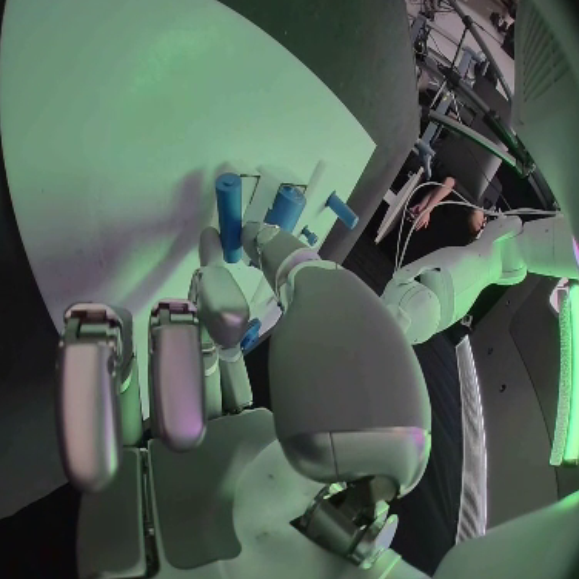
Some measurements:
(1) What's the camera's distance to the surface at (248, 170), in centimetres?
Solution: around 13.0 cm
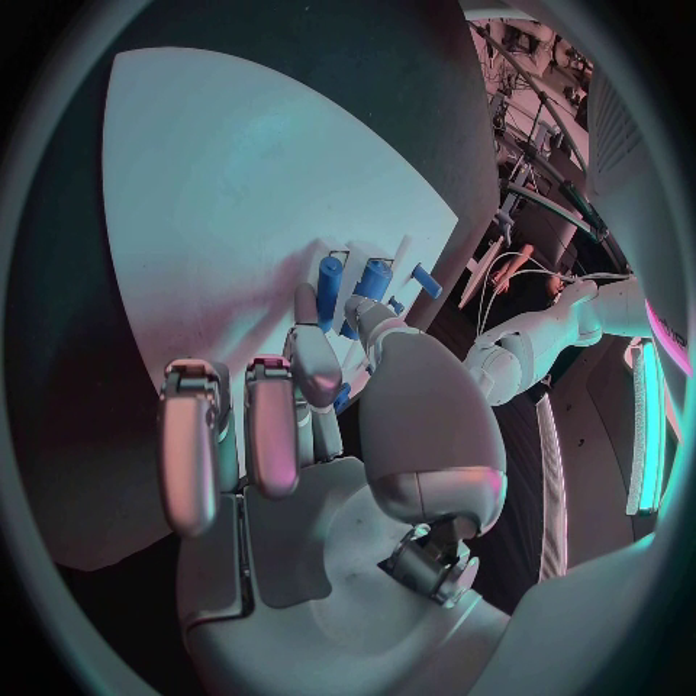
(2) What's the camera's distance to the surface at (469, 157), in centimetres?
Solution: around 18.1 cm
